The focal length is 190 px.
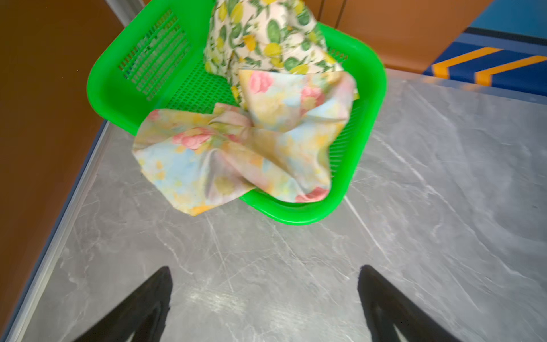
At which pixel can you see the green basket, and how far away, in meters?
(124, 85), 0.298 meters

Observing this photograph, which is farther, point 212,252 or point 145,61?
point 145,61

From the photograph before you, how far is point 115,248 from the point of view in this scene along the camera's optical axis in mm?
296

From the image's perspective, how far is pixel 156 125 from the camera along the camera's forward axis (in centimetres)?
25.9

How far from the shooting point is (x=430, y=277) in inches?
11.11

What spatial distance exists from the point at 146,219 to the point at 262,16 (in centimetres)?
31.5

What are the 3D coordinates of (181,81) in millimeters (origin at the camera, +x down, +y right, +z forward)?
(-155, -164, 370)

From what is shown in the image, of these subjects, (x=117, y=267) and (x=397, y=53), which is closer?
(x=117, y=267)

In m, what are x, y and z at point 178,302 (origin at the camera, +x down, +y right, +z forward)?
(0.181, -0.126, 0.275)

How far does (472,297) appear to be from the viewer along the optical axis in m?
0.275

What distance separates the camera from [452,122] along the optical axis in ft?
1.154

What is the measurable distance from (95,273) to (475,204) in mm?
602

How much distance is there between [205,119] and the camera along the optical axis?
0.314 metres

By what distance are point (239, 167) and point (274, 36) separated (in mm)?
147

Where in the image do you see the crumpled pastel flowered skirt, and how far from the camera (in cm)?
(242,148), 20.1 cm

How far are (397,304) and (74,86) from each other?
1.567 feet

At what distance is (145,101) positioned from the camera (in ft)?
1.110

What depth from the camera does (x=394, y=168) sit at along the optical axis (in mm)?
328

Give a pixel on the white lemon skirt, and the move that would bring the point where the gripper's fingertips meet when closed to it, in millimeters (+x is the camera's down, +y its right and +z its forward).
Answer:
(260, 36), offset (-195, -7, 131)

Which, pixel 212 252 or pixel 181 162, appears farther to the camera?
pixel 212 252
